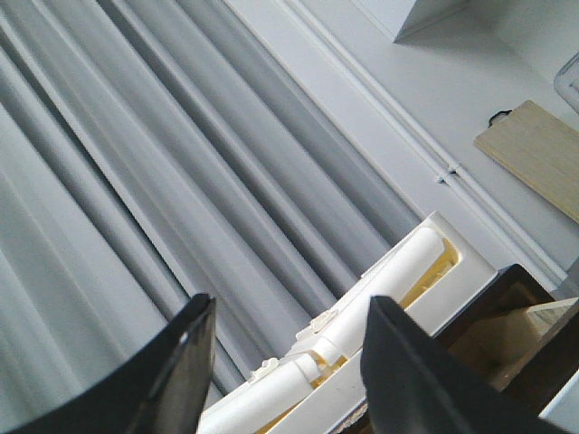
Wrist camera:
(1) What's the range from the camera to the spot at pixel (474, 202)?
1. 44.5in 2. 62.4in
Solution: 1. 44.5in
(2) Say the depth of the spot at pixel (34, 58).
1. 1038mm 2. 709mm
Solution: 1. 1038mm
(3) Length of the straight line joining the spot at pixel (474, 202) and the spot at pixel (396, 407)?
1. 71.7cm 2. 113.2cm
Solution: 2. 113.2cm
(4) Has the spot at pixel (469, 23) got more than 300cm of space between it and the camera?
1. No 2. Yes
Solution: 1. No
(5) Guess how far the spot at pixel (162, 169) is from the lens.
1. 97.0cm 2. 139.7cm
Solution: 1. 97.0cm
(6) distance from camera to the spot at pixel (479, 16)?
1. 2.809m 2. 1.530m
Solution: 2. 1.530m
